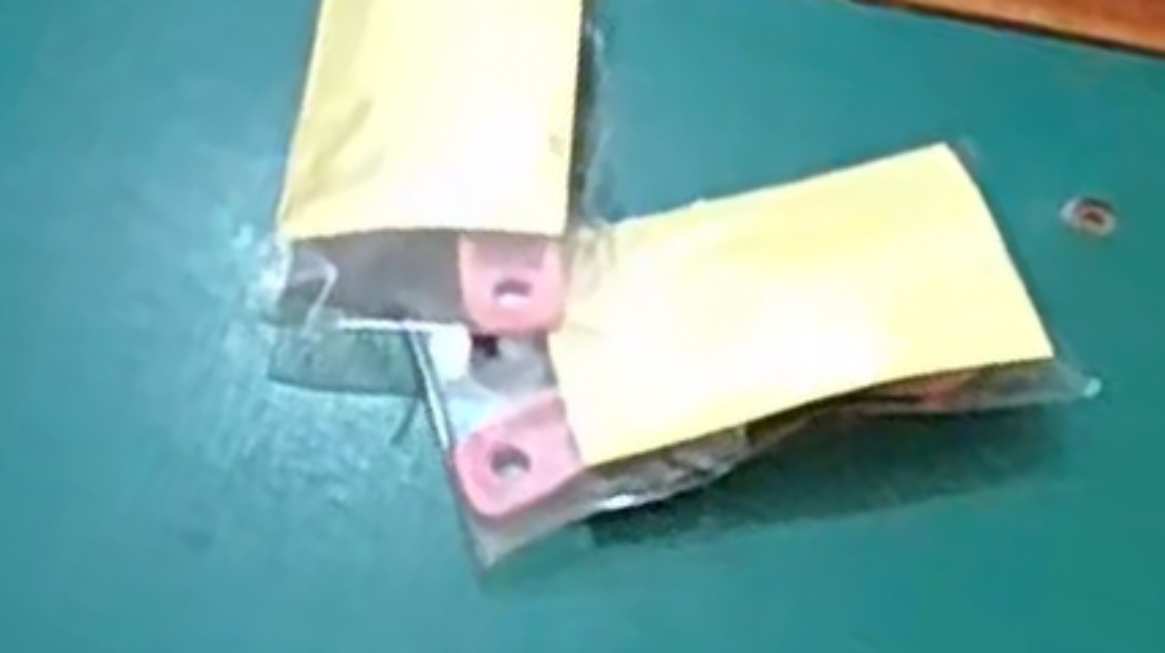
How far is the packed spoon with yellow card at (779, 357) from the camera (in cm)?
41.9
